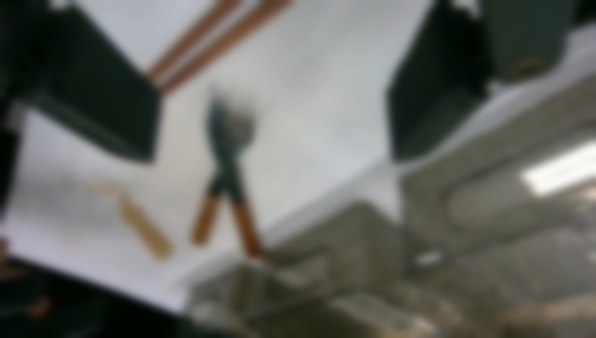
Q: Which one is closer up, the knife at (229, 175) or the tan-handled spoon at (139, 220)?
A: Measured from the camera, the closer of the knife at (229, 175) and the tan-handled spoon at (139, 220) is the knife.
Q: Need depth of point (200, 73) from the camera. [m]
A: The camera depth at point (200, 73) is 0.191m.
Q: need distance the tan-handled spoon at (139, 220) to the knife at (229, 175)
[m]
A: Going straight from the tan-handled spoon at (139, 220) to the knife at (229, 175) covers 0.140m.
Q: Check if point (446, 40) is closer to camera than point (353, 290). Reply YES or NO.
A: YES
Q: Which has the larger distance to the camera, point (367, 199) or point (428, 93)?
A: Between point (428, 93) and point (367, 199), the one that lies farther from the camera is point (367, 199).
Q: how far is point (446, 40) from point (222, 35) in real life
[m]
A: Going straight from point (222, 35) to point (446, 40) covers 0.137m.
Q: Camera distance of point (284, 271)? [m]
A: Measured from the camera, point (284, 271) is 0.341m away.
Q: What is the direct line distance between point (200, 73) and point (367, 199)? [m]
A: A string stretched from point (200, 73) to point (367, 199) would measure 0.158m.
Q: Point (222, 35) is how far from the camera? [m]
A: The camera depth at point (222, 35) is 0.171m.
